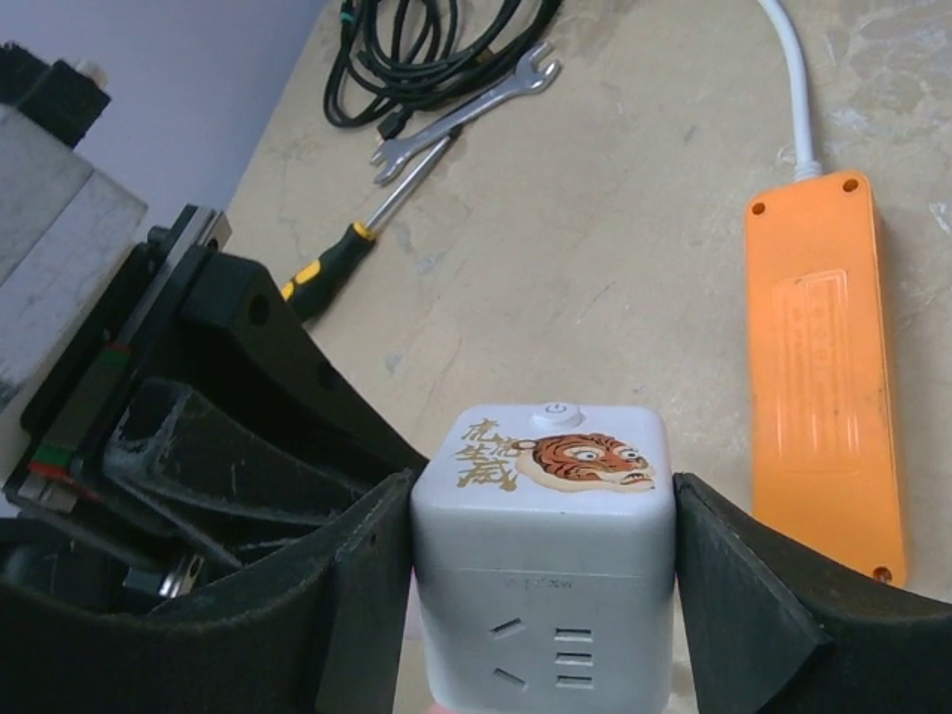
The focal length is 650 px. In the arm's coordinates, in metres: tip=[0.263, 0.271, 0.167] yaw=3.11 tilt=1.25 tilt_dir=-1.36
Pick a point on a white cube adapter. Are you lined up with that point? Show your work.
White cube adapter: pixel (545, 490)
Spot straight below the gripper: (546, 480)
Gap right in the image ≈ 0.010 m
Gap up in the image ≈ -0.005 m
Image right, in the arm's axes = (cos(yaw), sin(yaw)) = (cos(3.11), sin(3.11)) = (-1.000, 0.032)
Image up, in the arm's axes = (-sin(yaw), cos(yaw)) = (-0.032, -1.000)
Move = gap right × image right + gap up × image up = 0.010 × (-1.000, 0.032) + (-0.005) × (-0.032, -1.000) = (-0.010, 0.005) m
Target = tip + move = (0.263, 0.271) + (-0.010, 0.005) = (0.253, 0.276) m
Distance to move = √((-0.010)² + 0.005²) = 0.011 m
Lined up (within 0.02 m)? 0.011 < 0.02, so yes
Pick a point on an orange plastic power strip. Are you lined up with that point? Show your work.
Orange plastic power strip: pixel (824, 454)
Spot straight below the gripper: (546, 480)
Gap right in the image ≈ 0.034 m
Gap up in the image ≈ 0.023 m
Image right, in the arm's axes = (cos(yaw), sin(yaw)) = (cos(3.11), sin(3.11)) = (-1.000, 0.032)
Image up, in the arm's axes = (-sin(yaw), cos(yaw)) = (-0.032, -1.000)
Move = gap right × image right + gap up × image up = 0.034 × (-1.000, 0.032) + 0.023 × (-0.032, -1.000) = (-0.035, -0.022) m
Target = tip + move = (0.263, 0.271) + (-0.035, -0.022) = (0.228, 0.249) m
Distance to move = √((-0.035)² + (-0.022)²) = 0.041 m
Lined up (within 0.02 m)? 0.041 ≥ 0.02, so no
